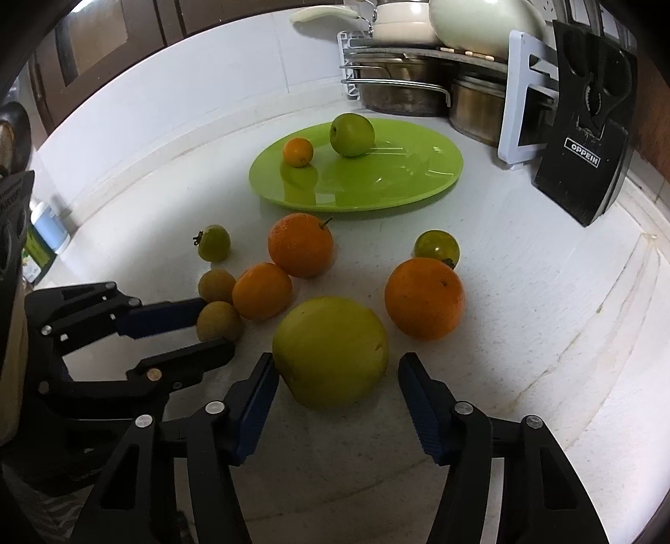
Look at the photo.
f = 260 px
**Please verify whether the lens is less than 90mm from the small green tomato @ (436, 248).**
nope

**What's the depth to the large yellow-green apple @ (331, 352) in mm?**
The distance from the camera to the large yellow-green apple @ (331, 352) comes out to 90mm.

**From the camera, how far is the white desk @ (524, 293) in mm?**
By my estimate, the white desk @ (524, 293) is 140mm from the camera.

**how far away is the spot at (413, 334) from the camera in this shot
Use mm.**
The range from the camera to the spot at (413, 334) is 119mm.

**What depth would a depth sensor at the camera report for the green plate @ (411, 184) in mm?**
Measured from the camera, the green plate @ (411, 184) is 200mm away.

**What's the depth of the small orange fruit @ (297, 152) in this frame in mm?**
The small orange fruit @ (297, 152) sits 239mm from the camera.

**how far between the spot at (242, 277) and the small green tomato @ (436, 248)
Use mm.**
The 3D distance between the spot at (242, 277) and the small green tomato @ (436, 248) comes to 115mm.

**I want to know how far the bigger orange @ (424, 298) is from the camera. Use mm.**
The distance between the lens and the bigger orange @ (424, 298) is 113mm.

